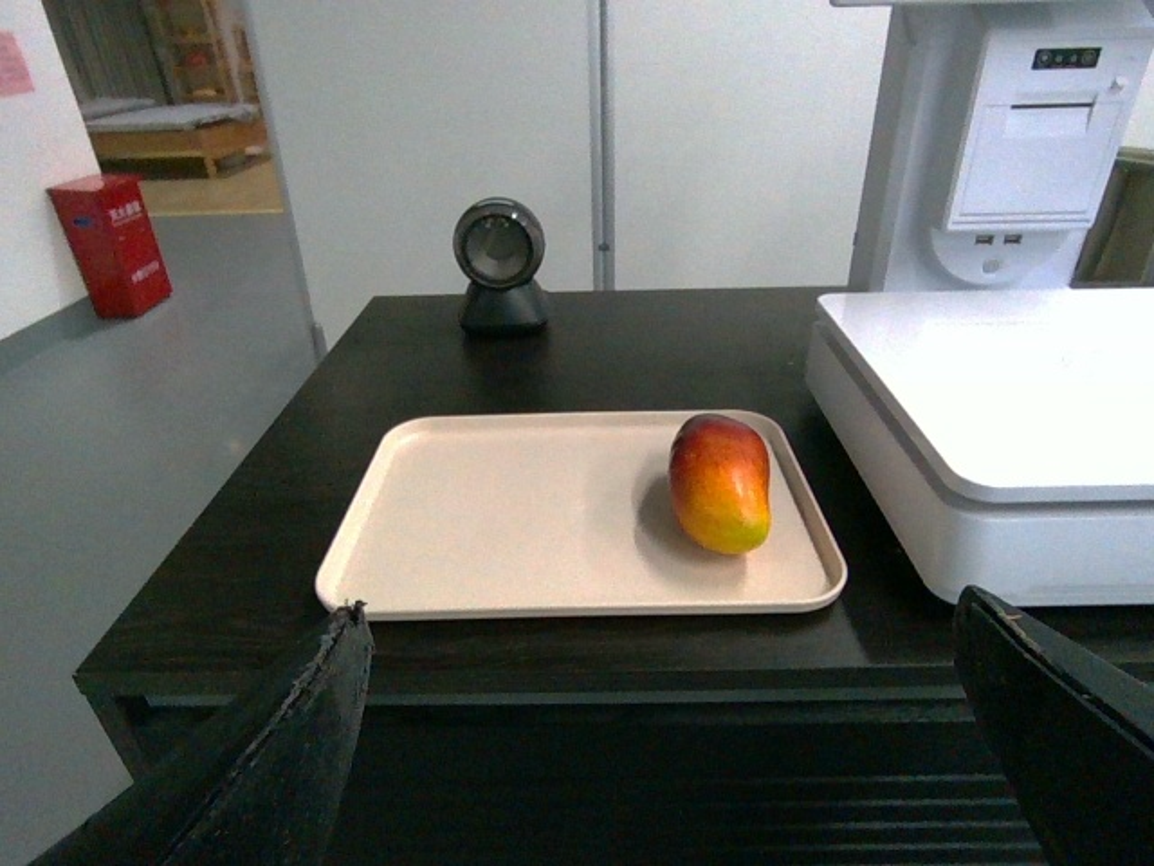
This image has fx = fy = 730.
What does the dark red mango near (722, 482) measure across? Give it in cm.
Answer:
about 5.8 cm
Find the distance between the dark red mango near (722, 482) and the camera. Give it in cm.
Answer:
about 41.9 cm
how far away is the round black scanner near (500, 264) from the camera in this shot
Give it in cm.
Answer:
about 73.8 cm
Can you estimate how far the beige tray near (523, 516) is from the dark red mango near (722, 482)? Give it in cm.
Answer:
about 13.8 cm
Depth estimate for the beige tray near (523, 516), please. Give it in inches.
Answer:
about 19.0 in
